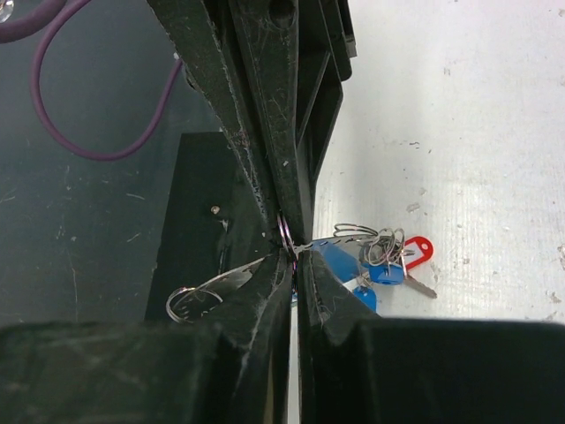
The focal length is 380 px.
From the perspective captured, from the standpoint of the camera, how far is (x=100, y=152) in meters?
0.456

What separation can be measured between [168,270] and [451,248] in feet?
0.868

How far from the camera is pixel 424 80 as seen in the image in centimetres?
36.9

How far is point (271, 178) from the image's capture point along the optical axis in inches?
5.50

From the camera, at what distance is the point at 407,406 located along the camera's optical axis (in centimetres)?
2.9

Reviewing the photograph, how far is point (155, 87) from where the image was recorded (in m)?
0.462

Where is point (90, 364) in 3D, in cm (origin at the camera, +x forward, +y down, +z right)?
(3.3, 1.3, -1.6)

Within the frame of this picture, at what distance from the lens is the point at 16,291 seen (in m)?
0.429

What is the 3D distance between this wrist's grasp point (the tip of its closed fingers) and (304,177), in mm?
31

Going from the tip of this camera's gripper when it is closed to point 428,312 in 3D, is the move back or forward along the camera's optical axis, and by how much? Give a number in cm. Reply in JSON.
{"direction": "forward", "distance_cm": 15.6}

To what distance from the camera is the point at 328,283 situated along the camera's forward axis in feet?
0.343

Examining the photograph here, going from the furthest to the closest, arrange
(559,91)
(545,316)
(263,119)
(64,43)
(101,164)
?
(64,43) → (101,164) → (559,91) → (545,316) → (263,119)

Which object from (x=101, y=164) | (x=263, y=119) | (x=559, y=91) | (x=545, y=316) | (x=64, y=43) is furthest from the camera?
(x=64, y=43)

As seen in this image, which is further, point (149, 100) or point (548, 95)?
point (149, 100)

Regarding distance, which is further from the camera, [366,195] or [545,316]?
[366,195]

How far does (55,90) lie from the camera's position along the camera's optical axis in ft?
1.677

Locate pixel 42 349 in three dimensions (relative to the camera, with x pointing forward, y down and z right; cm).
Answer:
(3.4, 1.2, -2.1)

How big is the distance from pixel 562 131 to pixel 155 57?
1.465ft

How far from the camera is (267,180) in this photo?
0.455 feet

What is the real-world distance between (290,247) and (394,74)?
303mm

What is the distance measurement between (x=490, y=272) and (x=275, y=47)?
0.267m

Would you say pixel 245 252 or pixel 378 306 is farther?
pixel 245 252

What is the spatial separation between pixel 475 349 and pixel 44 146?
55.8 cm

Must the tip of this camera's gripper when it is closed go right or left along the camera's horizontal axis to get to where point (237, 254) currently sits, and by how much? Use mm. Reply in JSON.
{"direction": "left", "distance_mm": 46}

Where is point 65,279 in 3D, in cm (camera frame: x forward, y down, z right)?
(41.5, 7.1, -22.8)

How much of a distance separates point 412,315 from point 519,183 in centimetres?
14.5

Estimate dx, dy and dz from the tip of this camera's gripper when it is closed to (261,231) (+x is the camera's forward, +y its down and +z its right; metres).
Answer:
(0.218, 0.001, -0.024)
